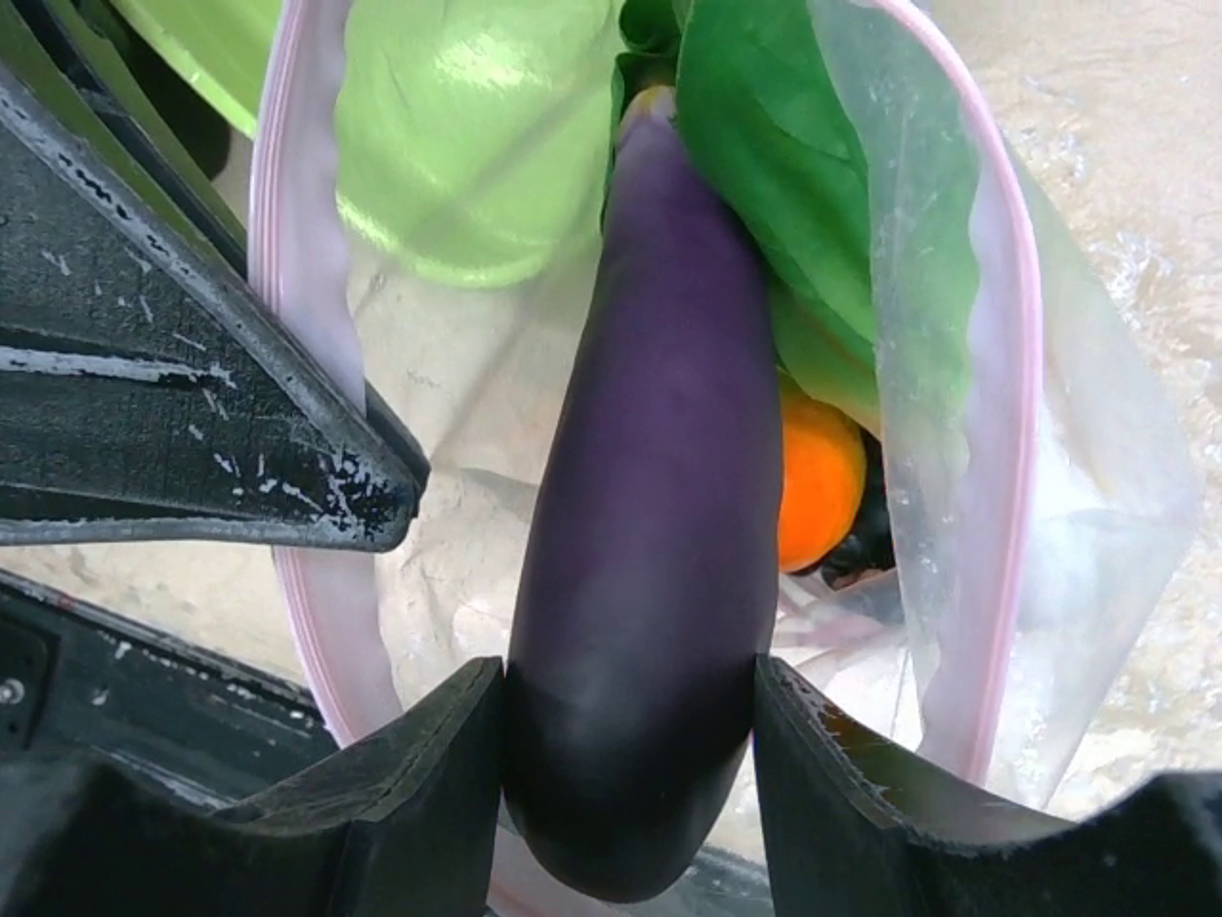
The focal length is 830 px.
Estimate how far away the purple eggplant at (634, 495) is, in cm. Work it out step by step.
Physical size ≈ 4.3 cm
Opposite edges: (543, 477), (775, 523)
Size in the image = √((775 − 543)² + (523 − 477)²) = 237 px
Distance from the camera = focal length × physical size ÷ size in the image = 830 × 4.3 ÷ 237 = 15.1 cm
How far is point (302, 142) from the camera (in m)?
0.114
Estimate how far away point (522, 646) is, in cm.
13.2
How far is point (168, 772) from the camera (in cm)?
44.9
